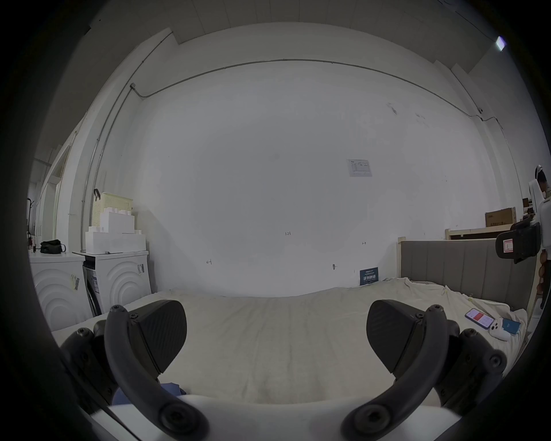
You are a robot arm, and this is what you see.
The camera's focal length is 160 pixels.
depth reading for the point at (177, 209): 127cm
the point at (169, 247)-the point at (191, 323) closer to camera: the point at (191, 323)
3D distance between the point at (169, 247) and the point at (229, 247): 59cm
